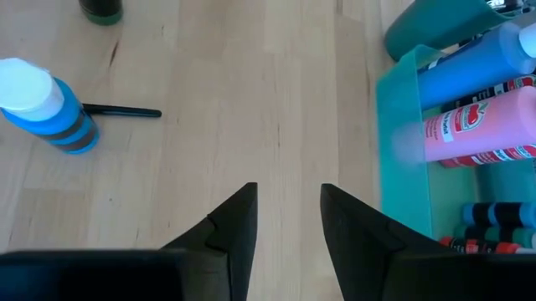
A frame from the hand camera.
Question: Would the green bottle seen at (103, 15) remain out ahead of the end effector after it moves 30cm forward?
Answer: nope

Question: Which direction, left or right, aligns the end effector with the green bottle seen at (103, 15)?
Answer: Going by the photo, left.

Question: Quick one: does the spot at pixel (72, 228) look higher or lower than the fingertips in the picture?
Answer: In the picture, the spot at pixel (72, 228) appears lower than the fingertips.

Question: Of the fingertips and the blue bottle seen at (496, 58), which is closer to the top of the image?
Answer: The blue bottle seen at (496, 58) is nearer the top of the image than the fingertips.

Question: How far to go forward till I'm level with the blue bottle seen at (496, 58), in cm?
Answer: Close to 15.2cm.

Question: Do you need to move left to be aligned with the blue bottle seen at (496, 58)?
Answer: nope

